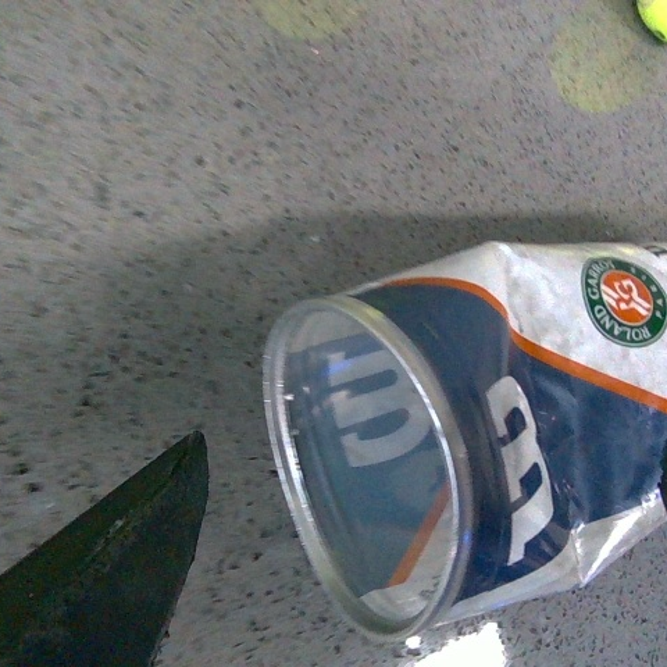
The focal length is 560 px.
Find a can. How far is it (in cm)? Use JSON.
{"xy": [473, 410], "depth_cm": 10.9}
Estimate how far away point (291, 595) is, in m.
0.145
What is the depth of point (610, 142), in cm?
26.9
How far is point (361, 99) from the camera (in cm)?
19.6
